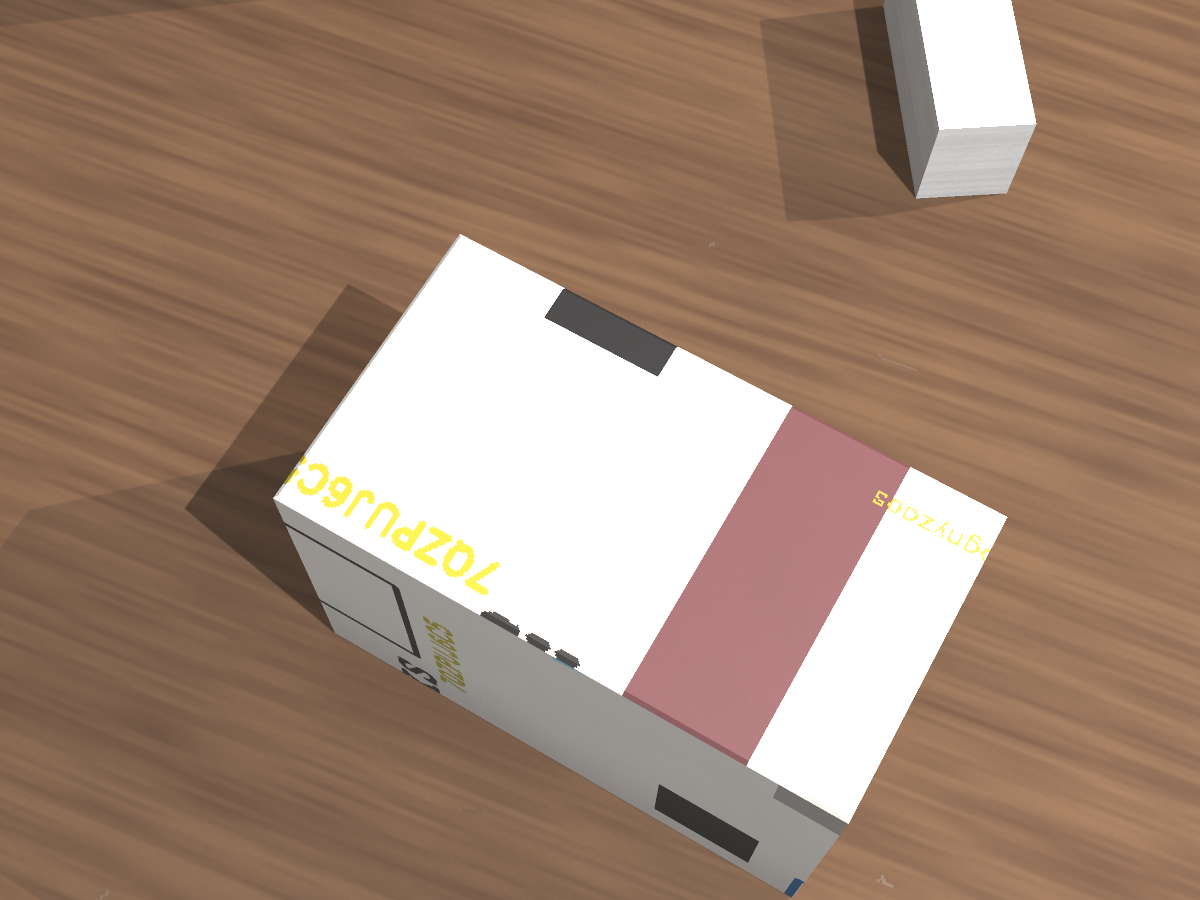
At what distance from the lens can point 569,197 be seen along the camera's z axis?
42.2cm

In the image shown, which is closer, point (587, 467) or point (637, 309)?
point (587, 467)

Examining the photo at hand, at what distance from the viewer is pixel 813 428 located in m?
0.307

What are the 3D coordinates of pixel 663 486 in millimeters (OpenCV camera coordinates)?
(11, 7, 302)

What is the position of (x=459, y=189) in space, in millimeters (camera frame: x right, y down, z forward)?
(-35, -65, 423)

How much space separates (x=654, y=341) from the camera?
1.029 ft

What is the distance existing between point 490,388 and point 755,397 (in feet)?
0.159

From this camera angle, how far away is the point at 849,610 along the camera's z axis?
0.293 meters

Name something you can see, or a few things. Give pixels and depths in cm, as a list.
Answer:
- box (632,559): 29.7 cm

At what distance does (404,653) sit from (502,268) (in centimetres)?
8.8

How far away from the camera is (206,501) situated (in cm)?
39.0

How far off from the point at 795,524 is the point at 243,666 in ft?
0.460

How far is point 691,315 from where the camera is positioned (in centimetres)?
41.0

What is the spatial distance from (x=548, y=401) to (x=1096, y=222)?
0.592ft

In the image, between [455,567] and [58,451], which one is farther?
[58,451]

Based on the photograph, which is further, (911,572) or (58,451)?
(58,451)

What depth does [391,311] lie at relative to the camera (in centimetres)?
40.9

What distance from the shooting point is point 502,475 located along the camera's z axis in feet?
0.993
